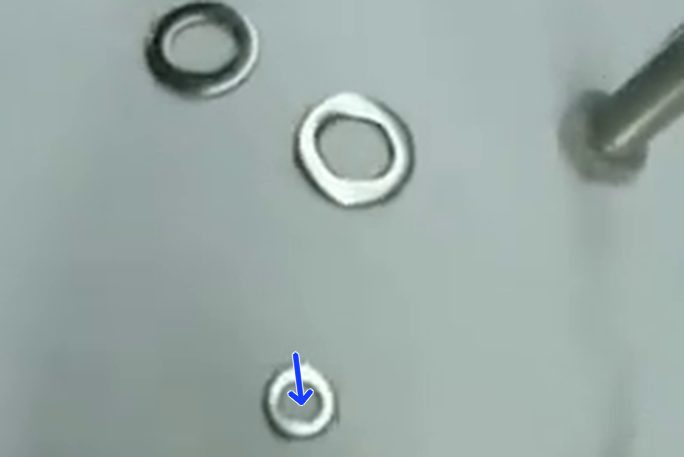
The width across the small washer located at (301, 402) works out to 1.9 cm.
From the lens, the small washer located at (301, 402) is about 15.0 cm away.
